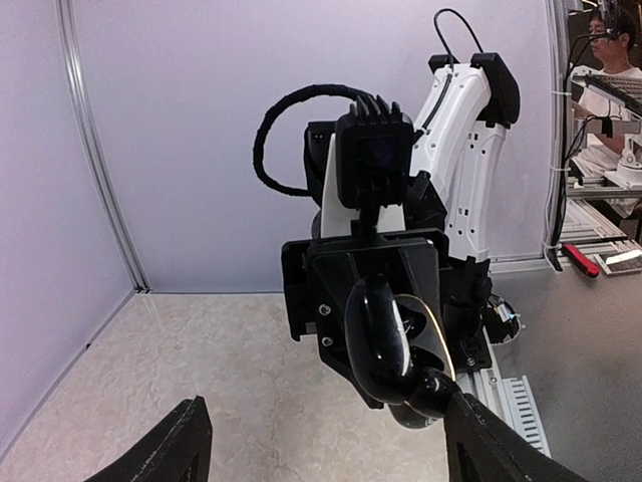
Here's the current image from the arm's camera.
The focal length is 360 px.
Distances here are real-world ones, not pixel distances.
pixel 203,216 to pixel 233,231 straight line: 7.9 cm
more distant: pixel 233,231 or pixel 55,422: Pixel 233,231
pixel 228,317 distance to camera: 68.5 cm
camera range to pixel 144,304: 76.7 cm
